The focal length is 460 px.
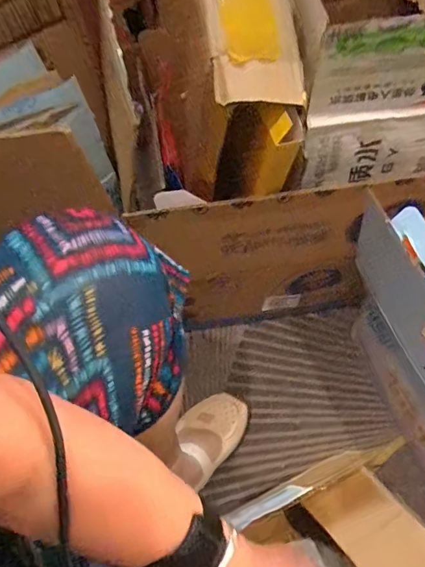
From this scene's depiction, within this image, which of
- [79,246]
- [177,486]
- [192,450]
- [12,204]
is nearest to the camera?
[177,486]

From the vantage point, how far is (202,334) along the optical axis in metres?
0.760

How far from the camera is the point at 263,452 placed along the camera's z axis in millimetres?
652

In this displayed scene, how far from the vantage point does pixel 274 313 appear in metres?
0.755

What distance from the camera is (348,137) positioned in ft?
1.590

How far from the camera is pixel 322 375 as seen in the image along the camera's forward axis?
2.304ft

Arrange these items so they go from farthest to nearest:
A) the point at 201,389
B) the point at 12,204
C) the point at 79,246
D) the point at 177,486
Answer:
the point at 201,389 → the point at 12,204 → the point at 79,246 → the point at 177,486

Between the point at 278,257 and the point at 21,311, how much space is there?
34.8cm

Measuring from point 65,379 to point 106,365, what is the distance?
0.029 m

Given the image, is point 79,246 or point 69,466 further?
point 79,246

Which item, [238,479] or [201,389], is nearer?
[238,479]

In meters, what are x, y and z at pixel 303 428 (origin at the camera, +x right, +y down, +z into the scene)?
(0.140, 0.226, 0.667)

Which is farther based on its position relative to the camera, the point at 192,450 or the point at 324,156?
the point at 192,450

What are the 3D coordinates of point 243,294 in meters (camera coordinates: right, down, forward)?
(0.048, 0.022, 0.660)

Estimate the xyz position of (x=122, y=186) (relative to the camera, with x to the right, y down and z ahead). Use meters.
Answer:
(-0.111, -0.119, 0.657)

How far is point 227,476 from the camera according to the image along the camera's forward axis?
63.4cm

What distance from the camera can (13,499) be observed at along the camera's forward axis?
0.832 ft

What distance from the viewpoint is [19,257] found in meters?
0.355

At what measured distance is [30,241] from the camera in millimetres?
358

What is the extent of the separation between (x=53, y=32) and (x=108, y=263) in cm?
42.8

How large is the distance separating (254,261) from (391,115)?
23.1 centimetres

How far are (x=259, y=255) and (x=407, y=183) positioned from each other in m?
0.195

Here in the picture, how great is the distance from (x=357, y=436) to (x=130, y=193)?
0.477 meters
